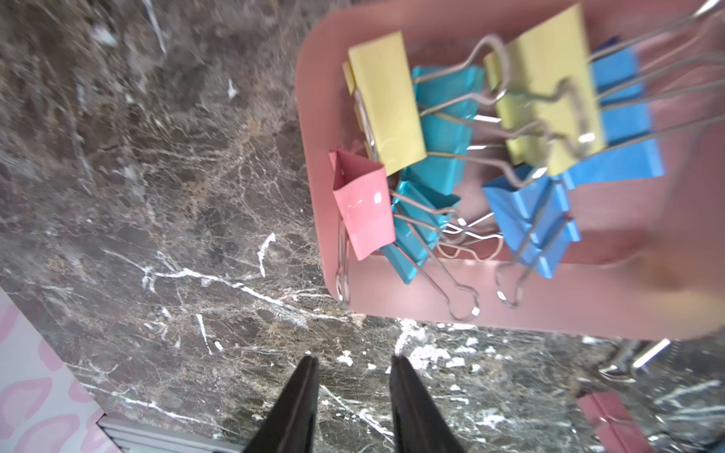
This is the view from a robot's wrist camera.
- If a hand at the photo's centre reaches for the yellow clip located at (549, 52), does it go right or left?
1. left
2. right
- 2. right
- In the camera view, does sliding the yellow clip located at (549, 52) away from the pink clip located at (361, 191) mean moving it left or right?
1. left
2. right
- 2. right
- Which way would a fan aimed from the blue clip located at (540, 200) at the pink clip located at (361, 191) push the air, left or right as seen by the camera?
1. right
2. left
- 2. left
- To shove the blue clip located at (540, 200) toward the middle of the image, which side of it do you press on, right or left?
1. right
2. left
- 1. right
